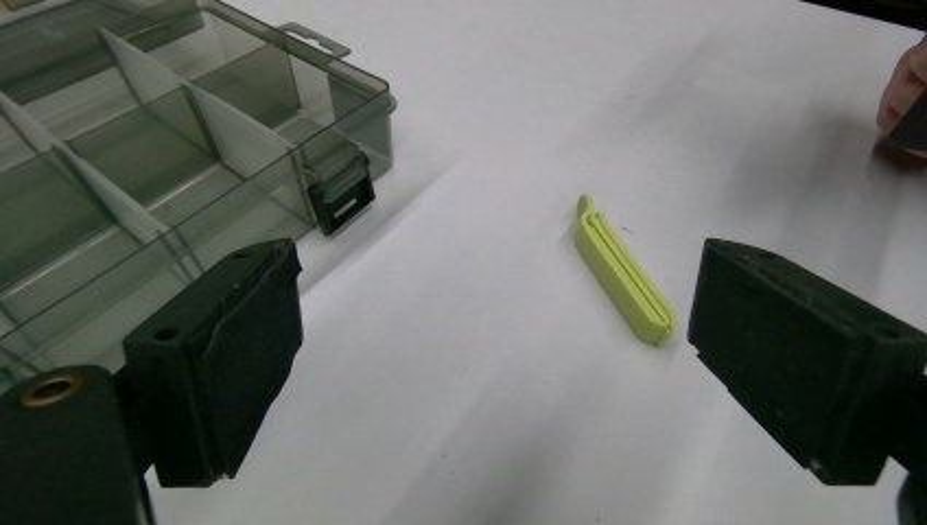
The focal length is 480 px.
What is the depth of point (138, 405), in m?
0.060
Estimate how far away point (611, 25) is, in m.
0.310
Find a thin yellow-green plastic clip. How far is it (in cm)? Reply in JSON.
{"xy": [646, 309], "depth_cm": 16.1}
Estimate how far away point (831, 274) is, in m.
0.191
